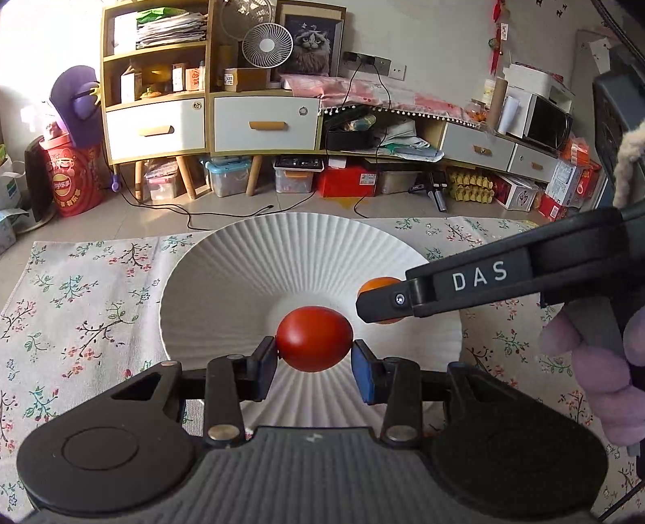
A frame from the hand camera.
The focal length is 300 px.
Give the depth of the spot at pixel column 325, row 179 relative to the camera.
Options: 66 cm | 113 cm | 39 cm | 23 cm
113 cm
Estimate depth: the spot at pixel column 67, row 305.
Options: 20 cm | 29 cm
20 cm
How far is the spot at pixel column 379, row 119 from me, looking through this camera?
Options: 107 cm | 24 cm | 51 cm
107 cm
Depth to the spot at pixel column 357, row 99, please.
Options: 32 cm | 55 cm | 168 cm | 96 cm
96 cm
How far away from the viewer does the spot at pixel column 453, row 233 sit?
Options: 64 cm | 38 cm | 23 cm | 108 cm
38 cm
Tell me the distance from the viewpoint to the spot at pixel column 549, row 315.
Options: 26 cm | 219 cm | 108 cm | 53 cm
26 cm
